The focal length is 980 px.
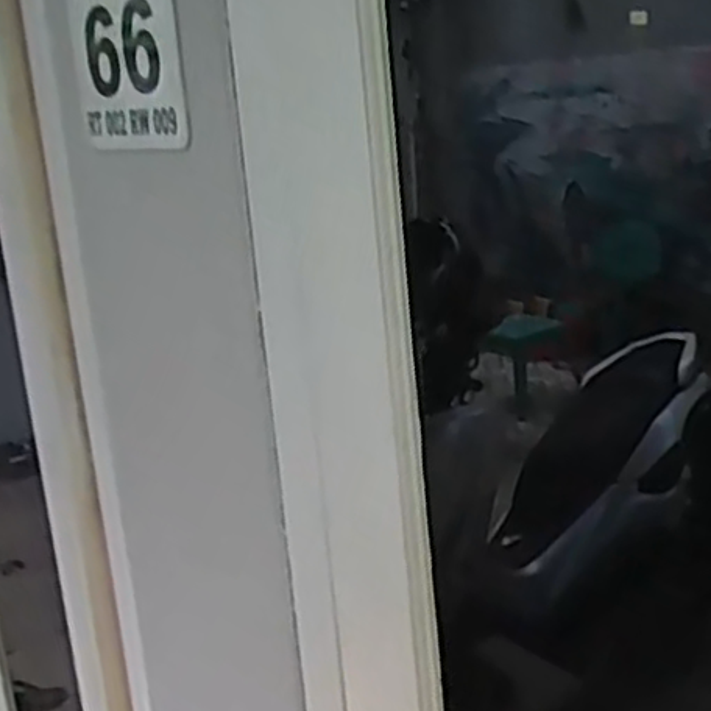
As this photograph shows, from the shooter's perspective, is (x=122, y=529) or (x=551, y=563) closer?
(x=122, y=529)

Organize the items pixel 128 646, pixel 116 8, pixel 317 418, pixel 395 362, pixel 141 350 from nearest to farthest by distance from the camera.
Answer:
1. pixel 395 362
2. pixel 317 418
3. pixel 116 8
4. pixel 141 350
5. pixel 128 646

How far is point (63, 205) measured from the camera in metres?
0.829

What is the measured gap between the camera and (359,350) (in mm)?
618

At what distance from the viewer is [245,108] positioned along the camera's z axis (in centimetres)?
59.5

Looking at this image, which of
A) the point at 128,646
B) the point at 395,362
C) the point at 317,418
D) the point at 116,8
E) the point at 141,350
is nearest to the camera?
the point at 395,362

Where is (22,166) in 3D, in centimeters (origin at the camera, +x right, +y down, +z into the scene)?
(-27.3, -15.5, 81.0)

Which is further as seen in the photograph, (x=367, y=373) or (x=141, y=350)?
(x=141, y=350)

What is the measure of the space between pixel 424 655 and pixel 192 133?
0.348m

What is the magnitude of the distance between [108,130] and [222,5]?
179mm

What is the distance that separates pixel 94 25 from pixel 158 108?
101mm

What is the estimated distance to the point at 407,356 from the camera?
516mm

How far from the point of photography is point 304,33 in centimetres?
63.0

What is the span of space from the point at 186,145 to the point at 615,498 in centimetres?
226.1

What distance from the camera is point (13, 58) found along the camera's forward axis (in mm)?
799

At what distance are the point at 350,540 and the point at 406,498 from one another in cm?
10.5

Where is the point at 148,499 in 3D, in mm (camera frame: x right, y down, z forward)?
(-180, 125, 870)

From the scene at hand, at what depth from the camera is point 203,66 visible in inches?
23.85

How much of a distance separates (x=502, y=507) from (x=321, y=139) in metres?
2.331

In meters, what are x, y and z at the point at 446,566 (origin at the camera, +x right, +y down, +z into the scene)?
(0.216, 0.497, 2.337)

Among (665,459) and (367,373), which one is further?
(665,459)

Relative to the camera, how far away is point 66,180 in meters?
0.795

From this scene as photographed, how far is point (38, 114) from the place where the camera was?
2.700 feet
